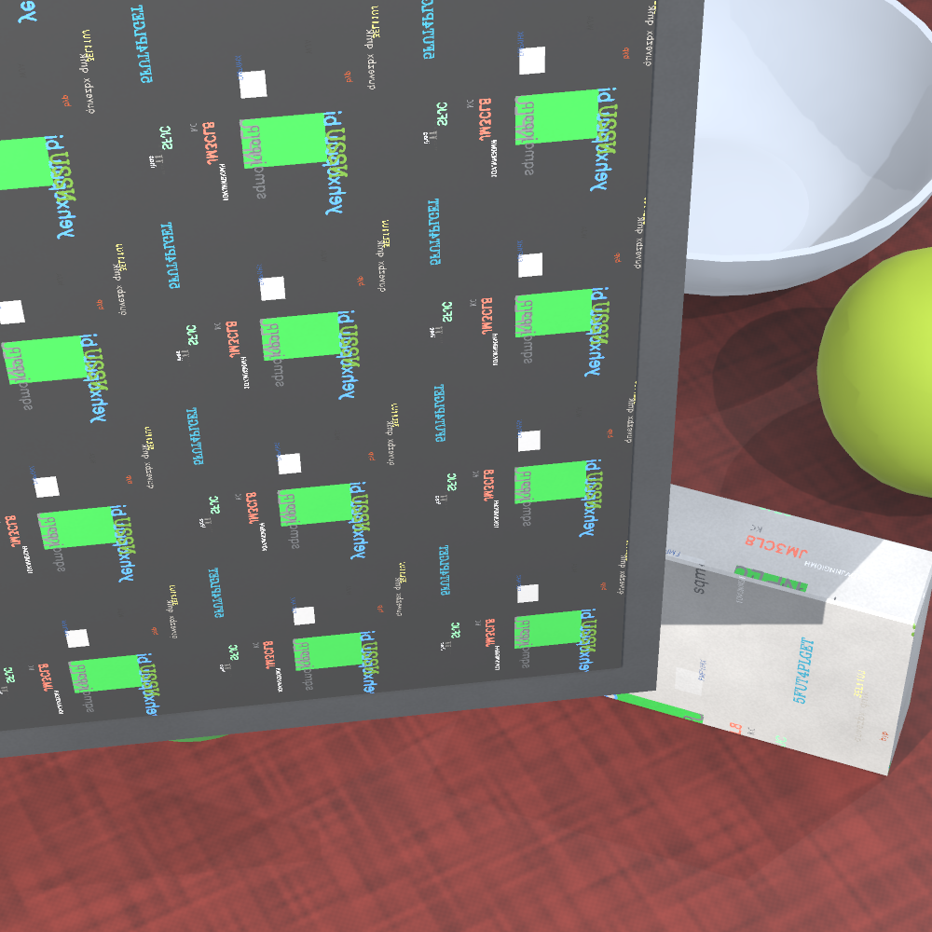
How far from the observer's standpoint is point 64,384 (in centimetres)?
50.8

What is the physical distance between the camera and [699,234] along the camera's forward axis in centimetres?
87.1

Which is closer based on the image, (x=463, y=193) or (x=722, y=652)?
(x=463, y=193)

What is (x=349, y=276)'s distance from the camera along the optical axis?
49.6 cm

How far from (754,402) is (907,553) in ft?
0.476

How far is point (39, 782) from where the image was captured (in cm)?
72.5

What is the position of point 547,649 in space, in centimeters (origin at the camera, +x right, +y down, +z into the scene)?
(1.9, 4.3, 59.1)

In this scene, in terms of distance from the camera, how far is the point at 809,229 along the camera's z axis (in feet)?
2.859

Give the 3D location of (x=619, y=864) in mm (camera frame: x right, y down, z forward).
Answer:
(43, 111, 704)

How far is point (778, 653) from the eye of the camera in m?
0.700

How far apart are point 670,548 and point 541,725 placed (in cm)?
7.8

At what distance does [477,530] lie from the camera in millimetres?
557

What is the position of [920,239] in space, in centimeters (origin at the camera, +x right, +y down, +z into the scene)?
(15.7, -7.8, 87.4)

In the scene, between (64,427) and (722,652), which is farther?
(722,652)

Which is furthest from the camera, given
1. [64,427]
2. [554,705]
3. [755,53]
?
[755,53]

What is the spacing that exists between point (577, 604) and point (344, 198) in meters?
0.138

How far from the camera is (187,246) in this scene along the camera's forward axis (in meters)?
0.485

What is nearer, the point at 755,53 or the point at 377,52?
the point at 377,52

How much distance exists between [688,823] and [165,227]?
29.9cm

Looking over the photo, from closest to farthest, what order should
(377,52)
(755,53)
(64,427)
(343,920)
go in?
(377,52)
(64,427)
(343,920)
(755,53)

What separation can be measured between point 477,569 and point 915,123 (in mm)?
366

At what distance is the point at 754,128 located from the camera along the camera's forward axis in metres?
0.907

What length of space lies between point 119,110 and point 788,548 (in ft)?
0.947
